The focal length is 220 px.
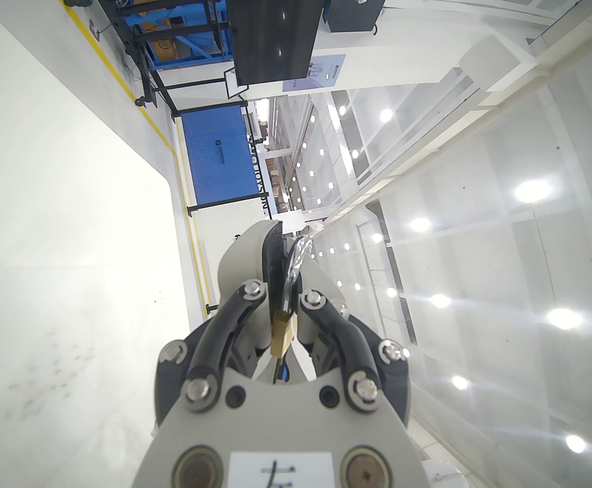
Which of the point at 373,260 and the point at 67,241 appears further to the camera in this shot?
the point at 373,260

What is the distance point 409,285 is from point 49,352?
9.084 meters

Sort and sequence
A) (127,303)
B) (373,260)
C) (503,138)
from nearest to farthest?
(127,303), (503,138), (373,260)

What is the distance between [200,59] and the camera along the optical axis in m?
2.433

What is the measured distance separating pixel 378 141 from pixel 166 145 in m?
7.060

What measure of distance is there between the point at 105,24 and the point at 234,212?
7.148 feet

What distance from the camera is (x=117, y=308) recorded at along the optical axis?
0.332 m

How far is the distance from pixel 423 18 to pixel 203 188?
379.2 cm

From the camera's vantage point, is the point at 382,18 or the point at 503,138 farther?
the point at 503,138

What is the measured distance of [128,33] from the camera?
168.9 centimetres

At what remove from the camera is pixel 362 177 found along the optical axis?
8379mm

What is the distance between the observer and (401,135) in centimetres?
659.0

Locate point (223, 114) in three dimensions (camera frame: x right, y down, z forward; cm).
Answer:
(-93.2, -186.5, 312.7)

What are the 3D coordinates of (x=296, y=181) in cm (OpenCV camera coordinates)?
(41.3, -307.3, 1087.1)

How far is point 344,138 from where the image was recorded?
340.57 inches

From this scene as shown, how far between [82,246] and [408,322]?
972.5 centimetres

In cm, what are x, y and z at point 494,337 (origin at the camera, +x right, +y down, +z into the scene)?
(560.5, 253.7, 564.1)

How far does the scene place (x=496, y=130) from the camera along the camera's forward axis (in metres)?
4.781

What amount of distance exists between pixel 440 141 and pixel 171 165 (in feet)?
20.928

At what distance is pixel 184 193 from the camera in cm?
298.3

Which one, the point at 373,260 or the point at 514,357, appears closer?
the point at 514,357

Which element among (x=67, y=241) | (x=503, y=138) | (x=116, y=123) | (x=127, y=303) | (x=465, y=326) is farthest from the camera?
(x=465, y=326)

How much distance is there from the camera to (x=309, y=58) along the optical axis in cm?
223.3
